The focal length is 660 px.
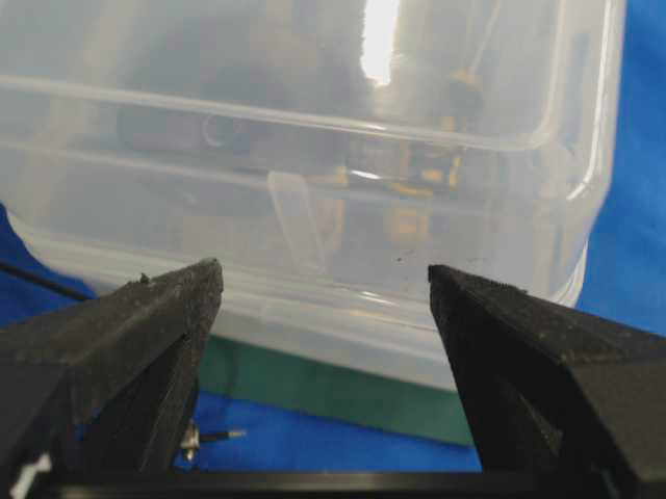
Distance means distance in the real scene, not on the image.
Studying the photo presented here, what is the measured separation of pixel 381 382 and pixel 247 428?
6.0cm

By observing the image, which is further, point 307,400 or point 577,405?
point 307,400

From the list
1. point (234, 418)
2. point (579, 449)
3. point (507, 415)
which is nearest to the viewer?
point (579, 449)

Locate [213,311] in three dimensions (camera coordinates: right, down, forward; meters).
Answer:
(-0.026, 0.016, 0.159)

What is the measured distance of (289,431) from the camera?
10.86 inches

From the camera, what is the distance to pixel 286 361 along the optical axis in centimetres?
28.8

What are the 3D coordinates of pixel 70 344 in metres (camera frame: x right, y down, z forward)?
(-0.038, 0.015, 0.099)

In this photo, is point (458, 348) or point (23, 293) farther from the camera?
point (23, 293)

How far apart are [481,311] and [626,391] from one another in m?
0.038

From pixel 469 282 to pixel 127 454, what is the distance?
7.5cm

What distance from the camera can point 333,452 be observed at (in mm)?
272

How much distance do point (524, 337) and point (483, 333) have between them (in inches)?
0.82

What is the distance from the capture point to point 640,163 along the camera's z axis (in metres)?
0.333

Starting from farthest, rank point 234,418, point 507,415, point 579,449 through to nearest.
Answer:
point 234,418 → point 507,415 → point 579,449

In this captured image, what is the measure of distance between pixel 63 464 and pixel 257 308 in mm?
158

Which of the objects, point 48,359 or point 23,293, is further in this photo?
point 23,293

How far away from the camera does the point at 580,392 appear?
88mm

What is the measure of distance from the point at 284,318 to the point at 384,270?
0.065 meters

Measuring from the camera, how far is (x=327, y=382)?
0.283m

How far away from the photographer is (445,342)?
5.98 inches

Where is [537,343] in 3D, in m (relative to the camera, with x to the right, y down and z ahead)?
(0.033, 0.015, 0.100)

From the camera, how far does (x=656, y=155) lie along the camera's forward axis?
335 millimetres

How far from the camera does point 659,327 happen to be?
11.62 inches
